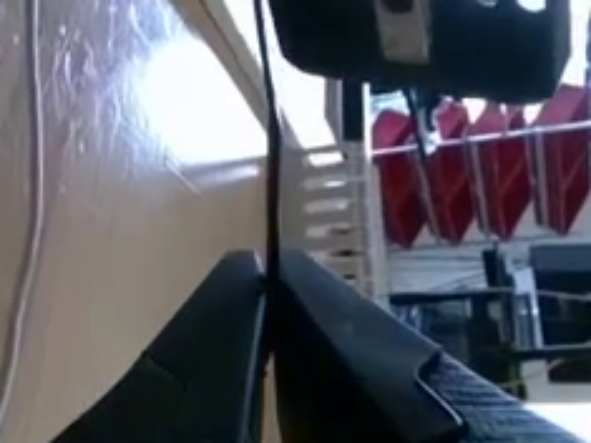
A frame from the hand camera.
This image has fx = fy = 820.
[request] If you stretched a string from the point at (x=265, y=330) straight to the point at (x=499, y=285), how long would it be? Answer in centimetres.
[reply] It comes to 354.2 cm.
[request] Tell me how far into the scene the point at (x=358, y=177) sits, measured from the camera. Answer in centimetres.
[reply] It's about 47.2 cm away.
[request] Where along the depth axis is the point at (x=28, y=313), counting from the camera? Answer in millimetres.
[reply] I'd estimate 201 mm.
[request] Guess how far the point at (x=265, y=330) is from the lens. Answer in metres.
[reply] 0.085 m, roughly.
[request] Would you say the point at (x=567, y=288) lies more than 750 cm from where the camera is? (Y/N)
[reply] N
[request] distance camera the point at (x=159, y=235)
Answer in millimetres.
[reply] 287 mm or so.
